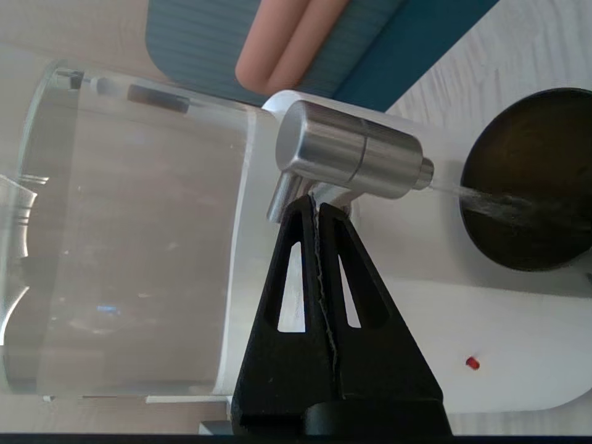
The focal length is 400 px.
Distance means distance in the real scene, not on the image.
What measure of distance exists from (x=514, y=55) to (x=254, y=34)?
71.4cm

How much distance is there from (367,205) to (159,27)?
947 millimetres

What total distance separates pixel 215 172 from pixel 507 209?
15.1 cm

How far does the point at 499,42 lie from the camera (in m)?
0.424

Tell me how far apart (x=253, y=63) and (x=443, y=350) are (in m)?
1.000

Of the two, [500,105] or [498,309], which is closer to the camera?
[498,309]

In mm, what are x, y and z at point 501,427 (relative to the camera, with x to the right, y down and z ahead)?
(179, 180, 353)

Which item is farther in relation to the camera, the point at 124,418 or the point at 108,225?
the point at 124,418

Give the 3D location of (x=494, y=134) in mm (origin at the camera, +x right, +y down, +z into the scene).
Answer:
(102, -45, 211)

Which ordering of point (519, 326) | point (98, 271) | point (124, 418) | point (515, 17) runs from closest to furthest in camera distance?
point (98, 271)
point (519, 326)
point (515, 17)
point (124, 418)

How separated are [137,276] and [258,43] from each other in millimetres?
937

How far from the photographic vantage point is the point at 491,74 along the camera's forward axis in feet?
1.402

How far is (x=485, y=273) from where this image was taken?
22.3 centimetres

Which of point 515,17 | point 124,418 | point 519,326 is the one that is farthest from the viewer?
point 124,418

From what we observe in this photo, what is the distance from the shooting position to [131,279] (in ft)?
0.598

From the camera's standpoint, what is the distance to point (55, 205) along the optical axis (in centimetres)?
17.4

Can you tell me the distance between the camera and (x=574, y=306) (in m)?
0.247

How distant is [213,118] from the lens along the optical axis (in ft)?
0.681

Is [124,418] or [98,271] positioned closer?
[98,271]

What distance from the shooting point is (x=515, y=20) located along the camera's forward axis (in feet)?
1.346

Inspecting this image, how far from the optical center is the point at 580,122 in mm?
200

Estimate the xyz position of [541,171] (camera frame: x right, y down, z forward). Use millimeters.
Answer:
(128, -26, 215)

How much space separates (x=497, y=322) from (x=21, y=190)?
0.249 metres
